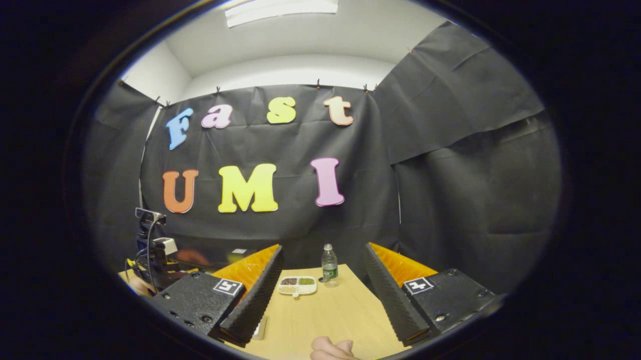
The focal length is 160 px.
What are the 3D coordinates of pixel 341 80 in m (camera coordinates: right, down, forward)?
(0.173, -0.998, 1.123)

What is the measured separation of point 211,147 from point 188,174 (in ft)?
0.809

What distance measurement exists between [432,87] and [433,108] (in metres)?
0.133

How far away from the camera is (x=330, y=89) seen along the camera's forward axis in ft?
3.431

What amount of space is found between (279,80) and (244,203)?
1.125m

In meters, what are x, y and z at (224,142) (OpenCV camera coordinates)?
(-0.611, -0.292, 0.855)

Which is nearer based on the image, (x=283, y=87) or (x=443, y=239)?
(x=443, y=239)

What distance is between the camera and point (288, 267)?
31.52 inches

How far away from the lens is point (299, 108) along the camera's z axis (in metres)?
0.976

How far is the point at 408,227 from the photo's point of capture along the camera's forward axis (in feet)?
2.682

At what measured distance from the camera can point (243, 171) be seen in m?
0.858

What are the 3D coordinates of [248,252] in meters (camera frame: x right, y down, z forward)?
(-0.285, 0.306, 0.535)

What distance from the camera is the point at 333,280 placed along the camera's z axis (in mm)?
545

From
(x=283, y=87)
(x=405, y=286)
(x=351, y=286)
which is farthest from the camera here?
(x=283, y=87)

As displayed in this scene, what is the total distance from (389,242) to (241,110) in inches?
54.99

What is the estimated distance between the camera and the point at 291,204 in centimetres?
86.9

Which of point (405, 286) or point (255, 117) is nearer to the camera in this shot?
point (405, 286)

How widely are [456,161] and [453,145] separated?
0.075 meters

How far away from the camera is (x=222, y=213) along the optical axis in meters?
0.780

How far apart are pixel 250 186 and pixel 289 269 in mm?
588

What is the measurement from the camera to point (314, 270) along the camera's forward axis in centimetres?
71.5

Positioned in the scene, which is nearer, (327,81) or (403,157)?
(403,157)

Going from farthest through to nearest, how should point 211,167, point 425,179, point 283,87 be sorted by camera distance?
point 283,87, point 211,167, point 425,179
